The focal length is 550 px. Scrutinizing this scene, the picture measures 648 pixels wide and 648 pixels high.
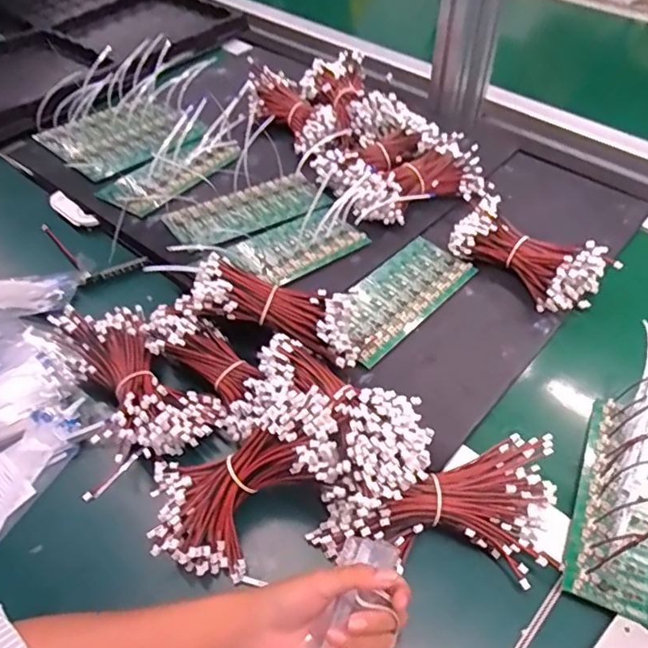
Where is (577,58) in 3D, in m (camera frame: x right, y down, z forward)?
(0.584, -0.606, 1.323)

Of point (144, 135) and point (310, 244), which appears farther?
point (144, 135)

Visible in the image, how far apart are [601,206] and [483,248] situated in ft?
0.607

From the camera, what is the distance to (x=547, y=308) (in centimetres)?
58.2

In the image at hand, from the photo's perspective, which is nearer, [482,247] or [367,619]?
[367,619]

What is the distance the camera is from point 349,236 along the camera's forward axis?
0.642 meters

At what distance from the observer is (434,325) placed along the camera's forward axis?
0.576 metres

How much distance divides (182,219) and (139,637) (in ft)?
1.469

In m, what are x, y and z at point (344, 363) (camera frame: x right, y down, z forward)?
(0.020, 0.038, 0.506)

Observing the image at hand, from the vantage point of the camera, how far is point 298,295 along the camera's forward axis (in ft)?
1.678

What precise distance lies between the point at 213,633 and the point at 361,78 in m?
0.752

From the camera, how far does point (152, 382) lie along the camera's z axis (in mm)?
503

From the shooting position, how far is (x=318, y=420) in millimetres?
412

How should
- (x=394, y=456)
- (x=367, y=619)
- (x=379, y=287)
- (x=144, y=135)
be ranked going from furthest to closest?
(x=144, y=135)
(x=379, y=287)
(x=394, y=456)
(x=367, y=619)

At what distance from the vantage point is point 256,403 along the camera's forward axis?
46.5cm

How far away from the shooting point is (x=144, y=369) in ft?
1.694

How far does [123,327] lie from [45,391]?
9.2 cm

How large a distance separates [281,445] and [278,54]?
2.750ft

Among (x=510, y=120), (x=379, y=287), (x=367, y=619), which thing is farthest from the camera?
(x=510, y=120)

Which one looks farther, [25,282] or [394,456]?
[25,282]

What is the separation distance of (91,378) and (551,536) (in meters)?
0.438

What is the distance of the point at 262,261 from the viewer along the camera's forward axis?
608 mm

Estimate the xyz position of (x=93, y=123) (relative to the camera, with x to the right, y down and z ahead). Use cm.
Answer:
(-33.2, -28.5, 81.2)
